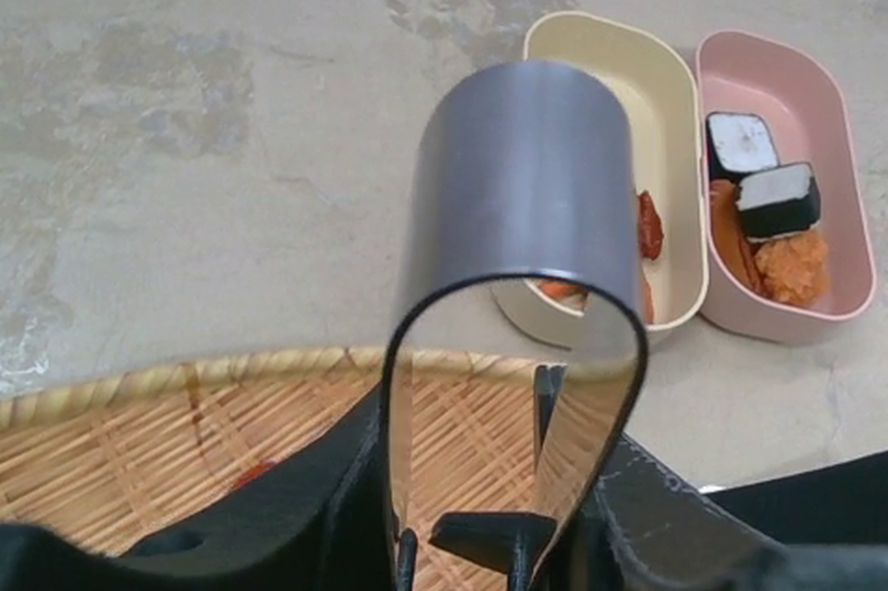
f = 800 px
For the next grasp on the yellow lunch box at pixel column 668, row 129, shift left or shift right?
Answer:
Confirmed: right.
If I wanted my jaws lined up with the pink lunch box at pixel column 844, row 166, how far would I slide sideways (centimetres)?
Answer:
Probably 19.3 cm to the right.
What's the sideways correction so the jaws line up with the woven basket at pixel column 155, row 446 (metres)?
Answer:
That's 0.130 m to the left.
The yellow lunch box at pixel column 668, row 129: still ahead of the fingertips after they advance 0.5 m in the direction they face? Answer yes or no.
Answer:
No
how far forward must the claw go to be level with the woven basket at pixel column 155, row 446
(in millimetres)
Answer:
I'd say 61 mm.
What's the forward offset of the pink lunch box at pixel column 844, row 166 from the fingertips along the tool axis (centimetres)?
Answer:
26.5 cm along the approach axis.
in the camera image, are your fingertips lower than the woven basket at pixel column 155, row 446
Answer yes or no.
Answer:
No.
